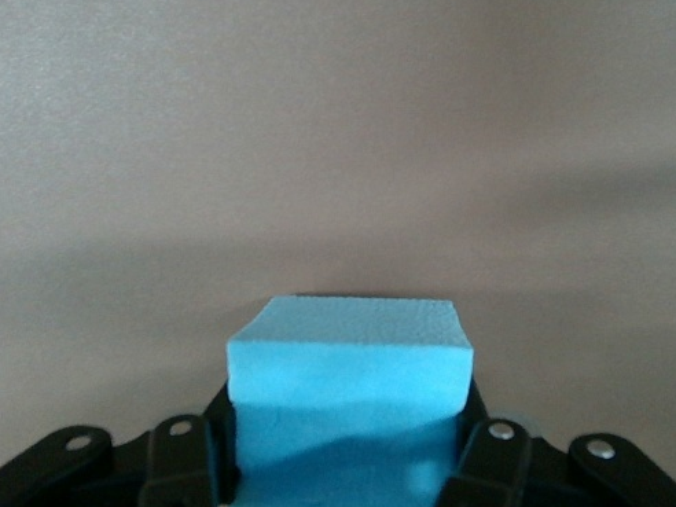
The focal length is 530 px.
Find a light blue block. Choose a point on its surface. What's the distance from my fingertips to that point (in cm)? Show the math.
Where the fingertips would meet: pixel (355, 398), depth: about 16.4 cm
Light blue block: pixel (349, 389), depth: about 12.3 cm
Forward = object depth - fingertip depth = 12.3 - 16.4 = -4.1 cm
Right of the fingertips: about 0.1 cm
Down from the fingertips: about -1.8 cm
Total distance = sqrt(forward^2 + right^2 + down^2) = sqrt((-4.1)^2 + 0.1^2 + (-1.8)^2) = 4.5 cm
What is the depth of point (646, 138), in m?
0.172
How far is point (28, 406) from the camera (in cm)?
18.6
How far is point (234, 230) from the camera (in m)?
0.177
